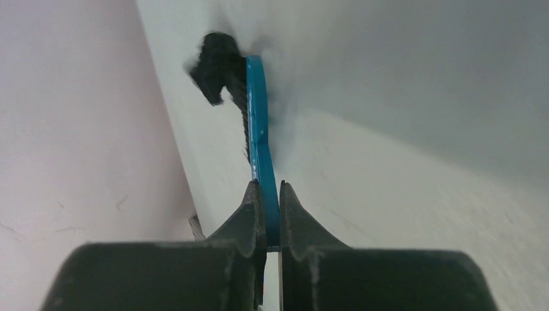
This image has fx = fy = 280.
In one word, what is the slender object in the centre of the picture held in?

Gripper

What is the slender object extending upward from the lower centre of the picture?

It is a thin blue object with a dark, irregular end, resembling a brush.

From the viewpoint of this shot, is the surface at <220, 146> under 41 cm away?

yep

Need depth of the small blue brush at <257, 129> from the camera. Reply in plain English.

From the viewpoint of this photo, the small blue brush at <257, 129> is 16.4 cm away.

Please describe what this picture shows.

A black gripper holds a thin blue object with a dark, irregular end in front of a plain, pale surface.

